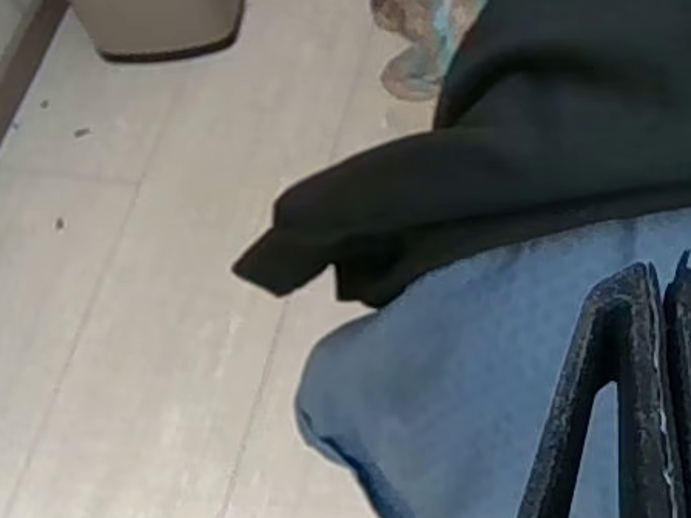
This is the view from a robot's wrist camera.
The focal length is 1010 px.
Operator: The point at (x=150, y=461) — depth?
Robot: Approx. 42.8 inches
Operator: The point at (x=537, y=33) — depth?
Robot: Approx. 16.1 inches
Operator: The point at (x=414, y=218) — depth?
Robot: Approx. 16.6 inches
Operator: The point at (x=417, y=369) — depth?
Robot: Approx. 17.2 inches
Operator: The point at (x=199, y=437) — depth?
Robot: Approx. 42.8 inches
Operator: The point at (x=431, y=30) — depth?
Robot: Approx. 47.5 inches
